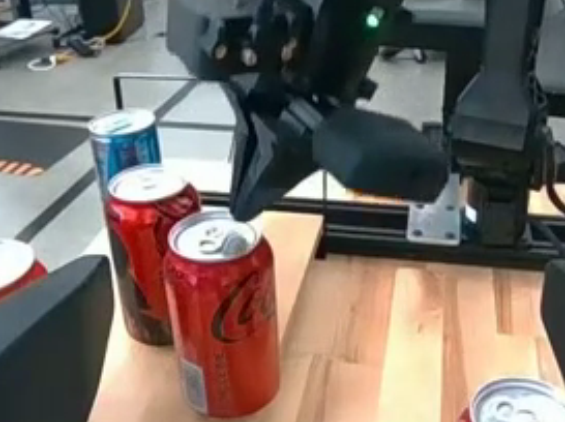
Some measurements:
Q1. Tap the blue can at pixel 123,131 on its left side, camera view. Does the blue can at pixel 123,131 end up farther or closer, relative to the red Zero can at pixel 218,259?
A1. Closer

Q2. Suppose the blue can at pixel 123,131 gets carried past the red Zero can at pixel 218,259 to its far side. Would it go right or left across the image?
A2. Right

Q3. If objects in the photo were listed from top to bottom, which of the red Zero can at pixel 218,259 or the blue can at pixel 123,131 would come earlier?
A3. The blue can

